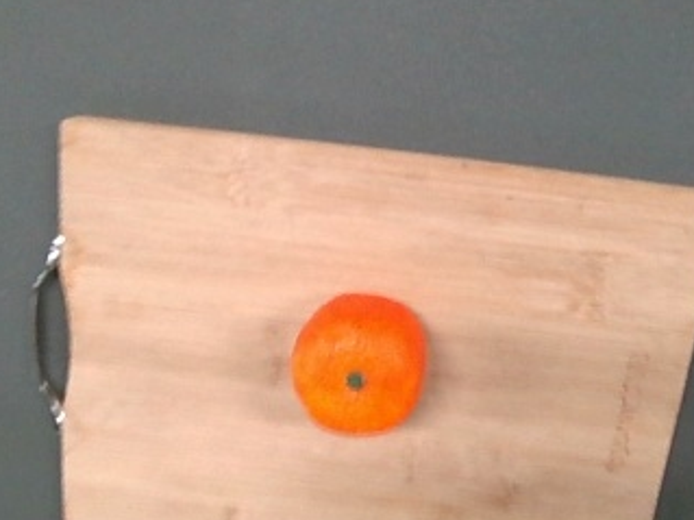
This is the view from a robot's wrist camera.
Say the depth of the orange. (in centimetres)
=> 38.6 cm
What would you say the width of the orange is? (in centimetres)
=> 6.2 cm
